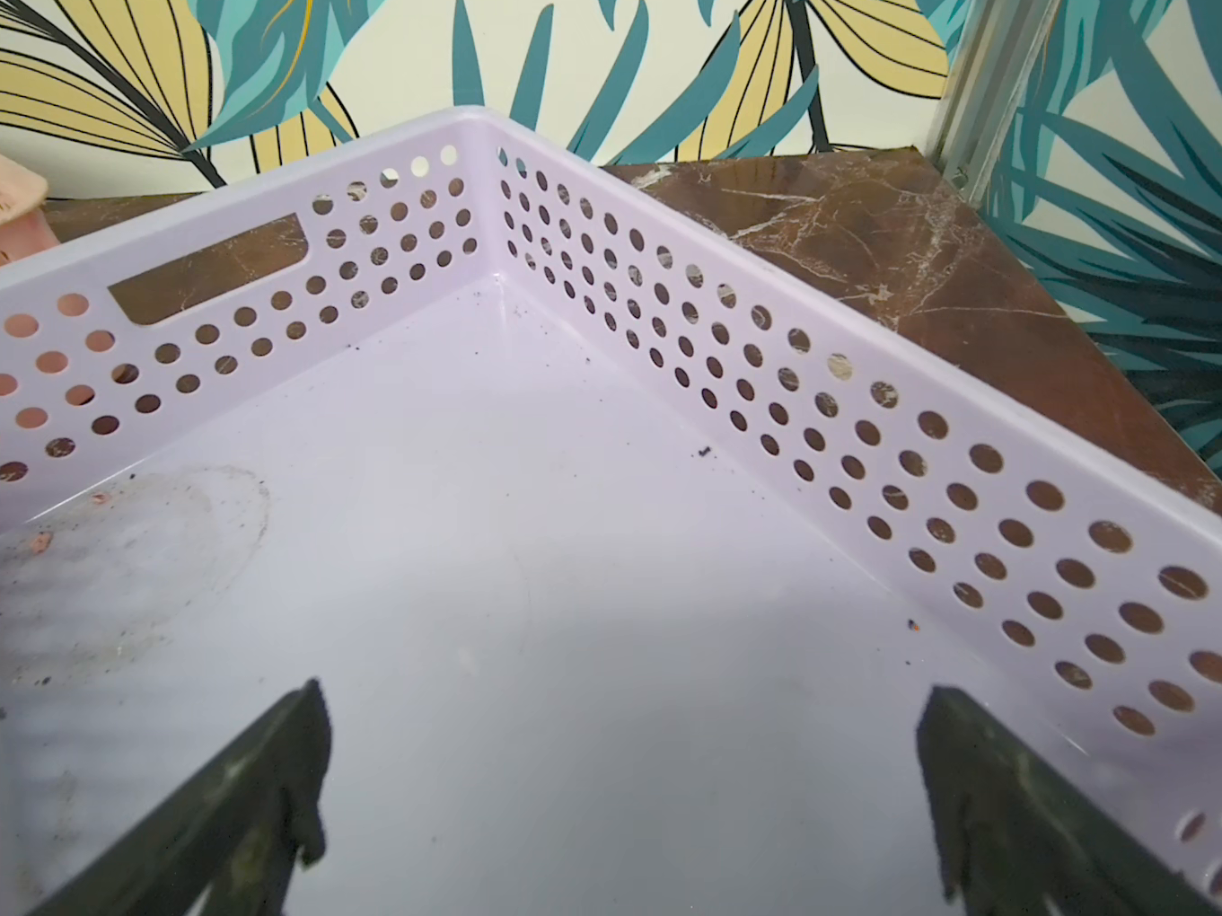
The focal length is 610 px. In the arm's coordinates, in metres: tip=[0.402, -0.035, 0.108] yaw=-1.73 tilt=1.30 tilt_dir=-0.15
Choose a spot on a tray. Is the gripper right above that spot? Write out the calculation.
Tray: at (629, 585)
Where the gripper would land: (622, 867)
Gap right in the picture ≈ 0.002 m
Gap up in the picture ≈ 0.072 m
Picture right, in the arm's axes = (cos(yaw), sin(yaw)) = (cos(-1.73), sin(-1.73)) = (-0.159, -0.987)
Picture up, in the arm's axes = (-sin(yaw), cos(yaw)) = (0.987, -0.159)
Move = gap right × picture right + gap up × picture up = 0.002 × (-0.159, -0.987) + 0.072 × (0.987, -0.159) = (0.071, -0.013) m
Target = tip + move = (0.402, -0.035) + (0.071, -0.013) = (0.473, -0.048) m
Distance to move = √(0.071² + (-0.013)²) = 0.072 m
Lined up (within 0.02 m)? 0.072 ≥ 0.02, so no
